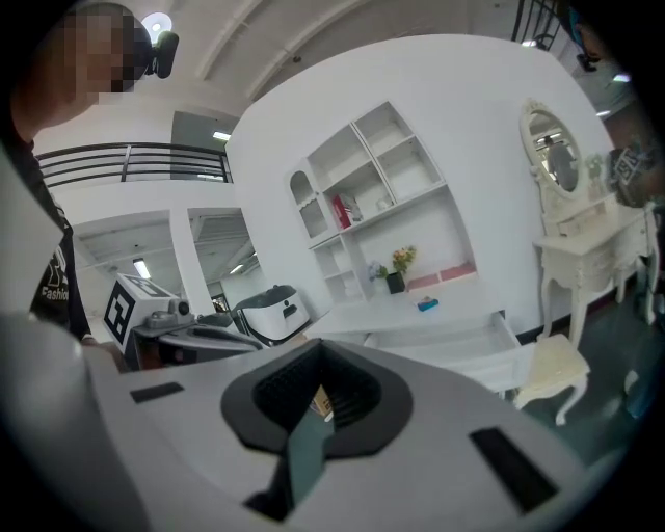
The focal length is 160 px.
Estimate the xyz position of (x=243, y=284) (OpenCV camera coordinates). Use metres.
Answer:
(-3.071, 0.680, 5.451)

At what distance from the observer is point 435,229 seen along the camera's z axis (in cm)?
91.5

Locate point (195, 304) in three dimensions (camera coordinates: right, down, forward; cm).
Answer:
(-134.3, 40.3, 132.4)

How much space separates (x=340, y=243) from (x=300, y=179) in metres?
0.63

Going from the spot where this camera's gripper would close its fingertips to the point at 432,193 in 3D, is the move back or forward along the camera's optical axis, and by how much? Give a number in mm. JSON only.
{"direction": "forward", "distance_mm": 678}

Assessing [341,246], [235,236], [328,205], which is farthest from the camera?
[235,236]

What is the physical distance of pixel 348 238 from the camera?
44.16 inches

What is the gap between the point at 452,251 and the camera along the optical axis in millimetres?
882

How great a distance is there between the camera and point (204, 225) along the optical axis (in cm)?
206.9

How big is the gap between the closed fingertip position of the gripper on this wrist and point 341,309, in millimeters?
1057

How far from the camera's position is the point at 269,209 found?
1.71m

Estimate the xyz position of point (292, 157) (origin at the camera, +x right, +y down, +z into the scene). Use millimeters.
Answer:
(-333, -1082, 1363)

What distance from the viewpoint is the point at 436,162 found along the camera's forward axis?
25.16 inches

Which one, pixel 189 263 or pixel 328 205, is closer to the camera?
pixel 328 205

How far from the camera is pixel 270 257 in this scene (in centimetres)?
188.5

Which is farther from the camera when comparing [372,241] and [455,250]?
[372,241]

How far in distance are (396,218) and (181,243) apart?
2.12 m

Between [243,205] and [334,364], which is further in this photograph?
[243,205]

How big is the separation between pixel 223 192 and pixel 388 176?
215.5 cm

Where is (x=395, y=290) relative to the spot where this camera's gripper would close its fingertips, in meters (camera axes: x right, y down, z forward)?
(0.469, 0.110, 0.880)

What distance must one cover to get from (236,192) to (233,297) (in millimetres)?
4924

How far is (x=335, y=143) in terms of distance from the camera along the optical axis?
982 mm

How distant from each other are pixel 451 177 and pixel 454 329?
0.75 metres

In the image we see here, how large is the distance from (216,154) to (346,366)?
3.45m

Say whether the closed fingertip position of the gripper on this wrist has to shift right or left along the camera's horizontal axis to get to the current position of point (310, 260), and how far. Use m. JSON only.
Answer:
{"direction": "left", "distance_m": 0.150}

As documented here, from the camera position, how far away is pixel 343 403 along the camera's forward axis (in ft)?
0.26

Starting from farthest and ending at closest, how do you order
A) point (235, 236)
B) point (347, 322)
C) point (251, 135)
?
point (235, 236) → point (251, 135) → point (347, 322)
